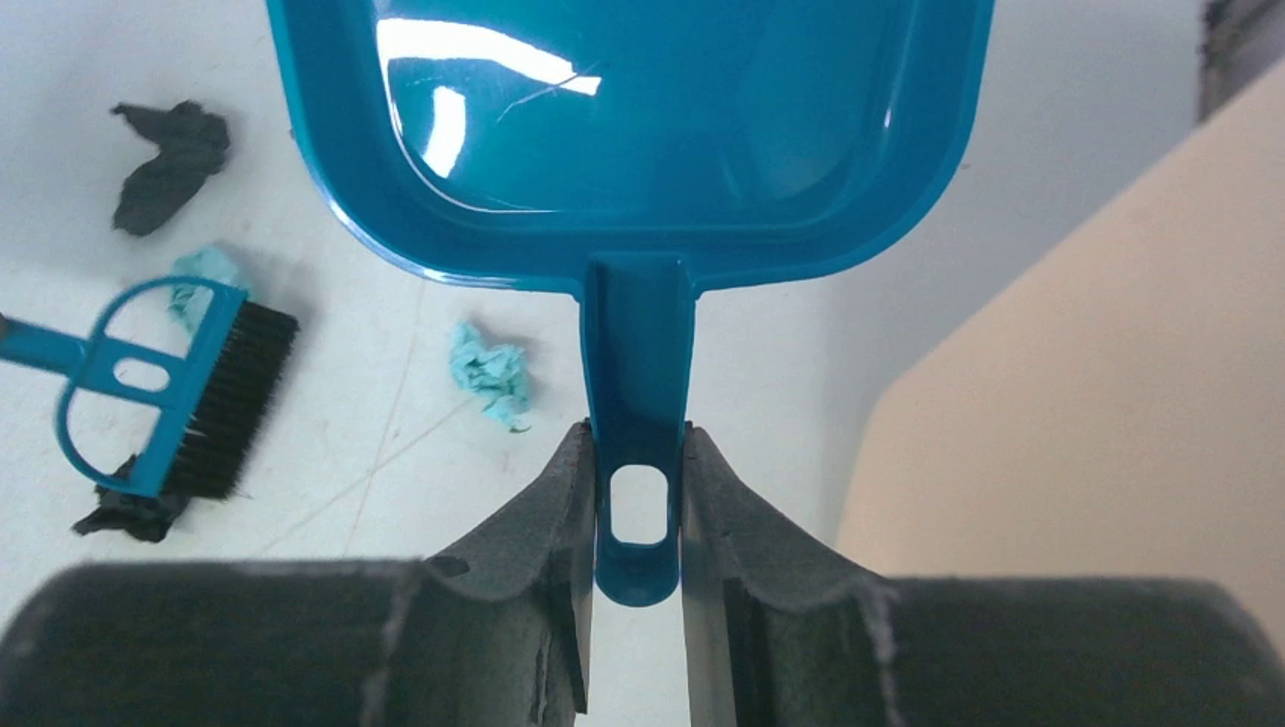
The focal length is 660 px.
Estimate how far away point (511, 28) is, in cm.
11.8
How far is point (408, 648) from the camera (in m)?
0.038
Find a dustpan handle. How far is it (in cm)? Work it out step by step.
Pixel: (640, 299)
Edges: (593, 430), (684, 430)
Size in pixels = 684 - 593 = 91 px
Actual size ~ 1.8 cm
Distance = focal length * actual size / size in pixels = 660 * 1.8 / 91 = 13.1 cm
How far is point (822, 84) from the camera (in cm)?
12.2
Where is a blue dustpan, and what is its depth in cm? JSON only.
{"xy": [631, 155], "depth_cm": 12.6}
